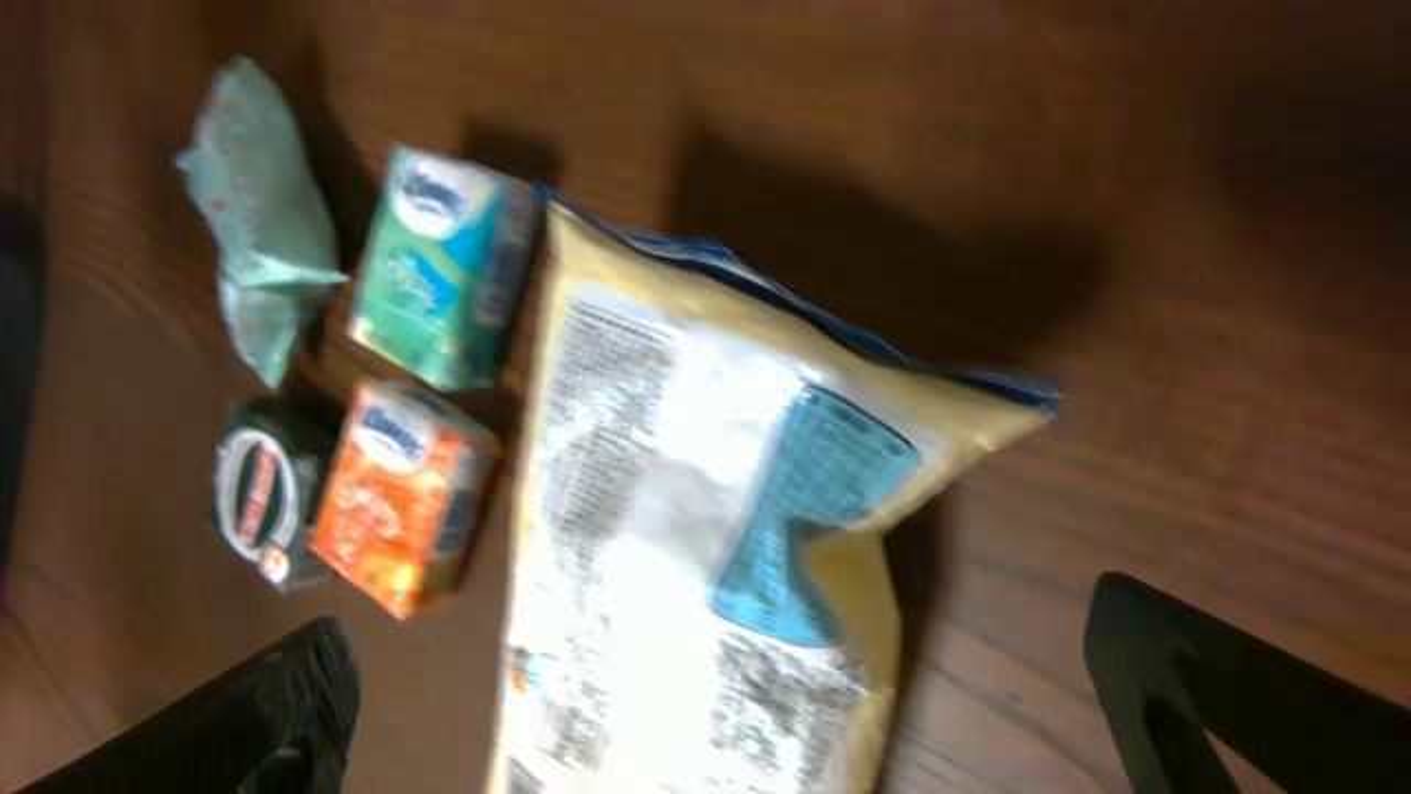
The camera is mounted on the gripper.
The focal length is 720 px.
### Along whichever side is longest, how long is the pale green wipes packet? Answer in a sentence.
Taking its longest dimension, the pale green wipes packet measures about 0.109 m.

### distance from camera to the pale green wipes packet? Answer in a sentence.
The distance from the camera to the pale green wipes packet comes out to 0.274 m.

